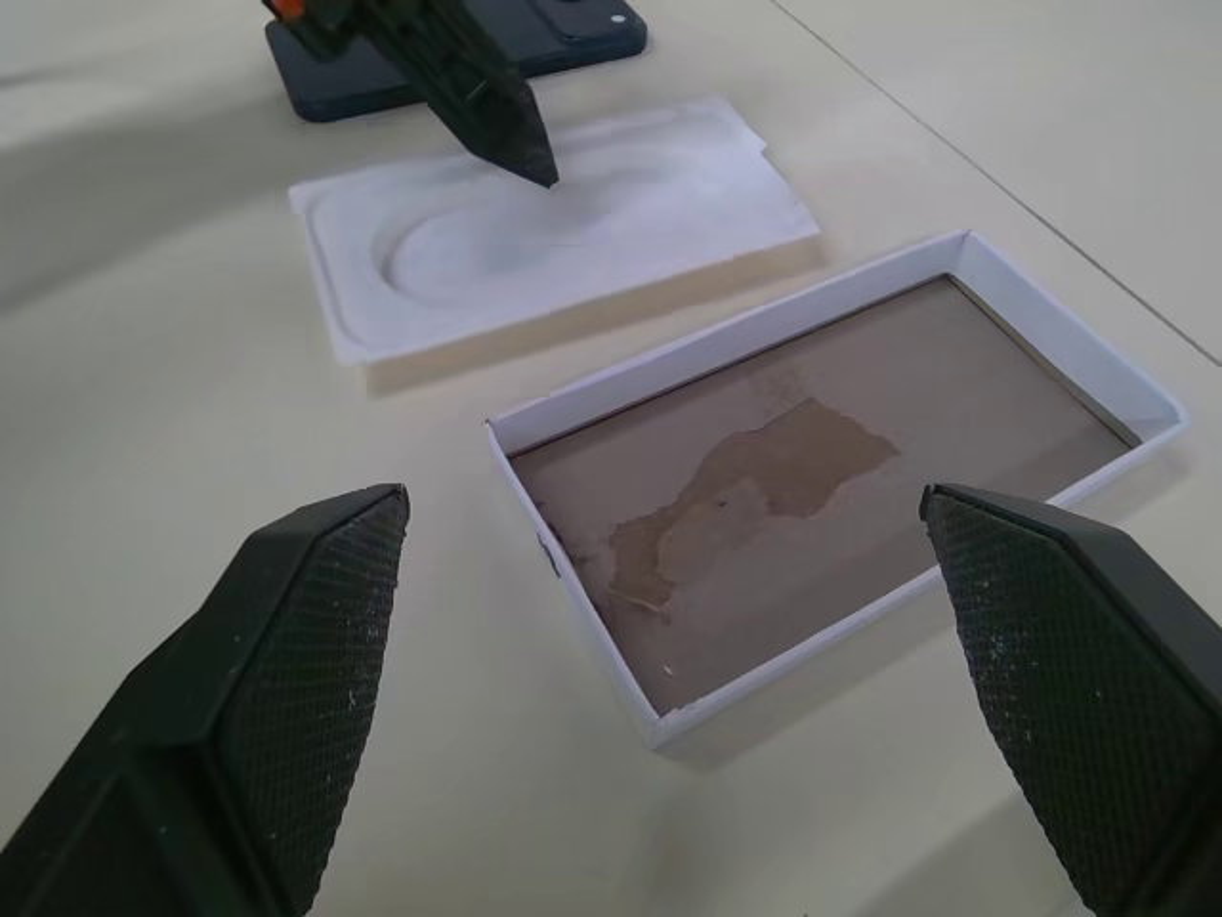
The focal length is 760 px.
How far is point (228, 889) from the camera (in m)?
0.06
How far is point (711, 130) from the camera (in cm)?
31.3
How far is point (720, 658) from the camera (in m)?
0.19
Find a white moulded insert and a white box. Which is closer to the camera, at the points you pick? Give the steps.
White moulded insert: at (554, 220), depth ≈ 28.1 cm
White box: at (820, 499), depth ≈ 21.7 cm
Compare the depths: 21.7 < 28.1
Answer: white box
